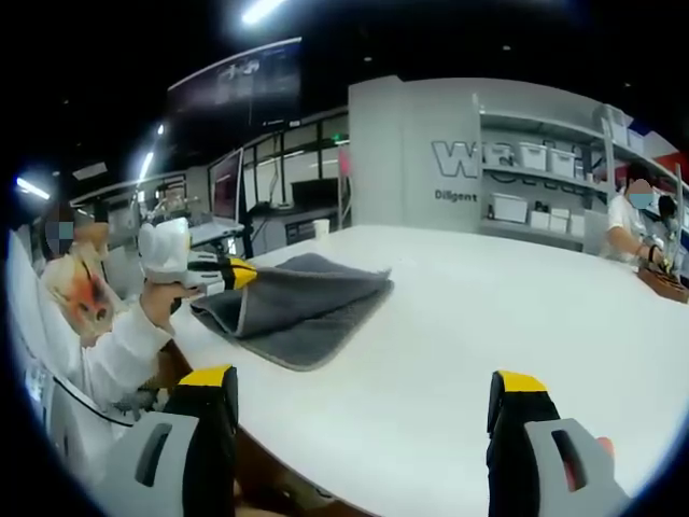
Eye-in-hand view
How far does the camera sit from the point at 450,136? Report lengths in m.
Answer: Relative to the camera, the point at 450,136 sits at a depth of 2.272 m.
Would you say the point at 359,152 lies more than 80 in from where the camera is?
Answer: Yes
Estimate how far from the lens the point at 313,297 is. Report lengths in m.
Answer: Along the camera's viewing axis, the point at 313,297 is 0.388 m out.
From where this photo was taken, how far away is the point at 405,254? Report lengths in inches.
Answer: The point at 405,254 appears at a camera distance of 28.8 in.
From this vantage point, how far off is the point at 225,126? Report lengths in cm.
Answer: The depth of the point at 225,126 is 53.8 cm.
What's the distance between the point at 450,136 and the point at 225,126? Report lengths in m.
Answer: Measured in 3D, the distance from the point at 450,136 to the point at 225,126 is 2.615 m.
